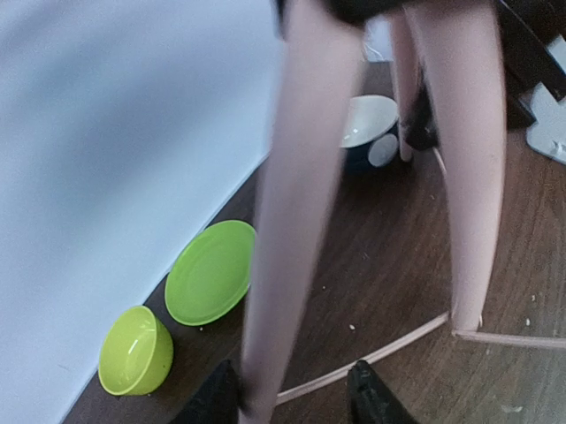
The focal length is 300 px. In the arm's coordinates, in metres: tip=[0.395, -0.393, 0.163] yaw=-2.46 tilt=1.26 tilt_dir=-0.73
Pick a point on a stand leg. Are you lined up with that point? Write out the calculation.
Stand leg: at (461, 53)
Where the gripper would land if it went straight down: (294, 375)
Error right in the picture ≈ 0.072 m
Error up in the picture ≈ 0.029 m
Picture right, in the arm's axes = (cos(yaw), sin(yaw)) = (cos(-2.46), sin(-2.46)) = (-0.777, -0.630)
Picture up, in the arm's axes = (-sin(yaw), cos(yaw)) = (0.630, -0.777)
Move = error right × picture right + error up × picture up = 0.072 × (-0.777, -0.630) + 0.029 × (0.630, -0.777) = (-0.038, -0.068) m
Target = tip + move = (0.395, -0.393) + (-0.038, -0.068) = (0.357, -0.461) m
Distance to move = √((-0.038)² + (-0.068)²) = 0.078 m
Lined up (within 0.02 m)? 0.078 ≥ 0.02, so no
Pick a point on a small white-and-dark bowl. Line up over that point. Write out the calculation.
Small white-and-dark bowl: at (370, 143)
Where the gripper would land if it went straight down: (294, 375)
Error right in the picture ≈ 0.049 m
Error up in the picture ≈ 0.242 m
Picture right, in the arm's axes = (cos(yaw), sin(yaw)) = (cos(-2.46), sin(-2.46)) = (-0.777, -0.630)
Picture up, in the arm's axes = (-sin(yaw), cos(yaw)) = (0.630, -0.777)
Move = error right × picture right + error up × picture up = 0.049 × (-0.777, -0.630) + 0.242 × (0.630, -0.777) = (0.114, -0.219) m
Target = tip + move = (0.395, -0.393) + (0.114, -0.219) = (0.509, -0.612) m
Distance to move = √(0.114² + (-0.219)²) = 0.247 m
Lined up to begin with (within 0.02 m)? 0.247 ≥ 0.02, so no
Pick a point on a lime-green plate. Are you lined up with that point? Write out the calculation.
Lime-green plate: at (207, 284)
Where the gripper would land if it went straight down: (294, 375)
Error right in the picture ≈ -0.188 m
Error up in the picture ≈ 0.169 m
Picture right, in the arm's axes = (cos(yaw), sin(yaw)) = (cos(-2.46), sin(-2.46)) = (-0.777, -0.630)
Picture up, in the arm's axes = (-sin(yaw), cos(yaw)) = (0.630, -0.777)
Move = error right × picture right + error up × picture up = -0.188 × (-0.777, -0.630) + 0.169 × (0.630, -0.777) = (0.253, -0.013) m
Target = tip + move = (0.395, -0.393) + (0.253, -0.013) = (0.648, -0.406) m
Distance to move = √(0.253² + (-0.013)²) = 0.253 m
Lined up (within 0.02 m)? 0.253 ≥ 0.02, so no
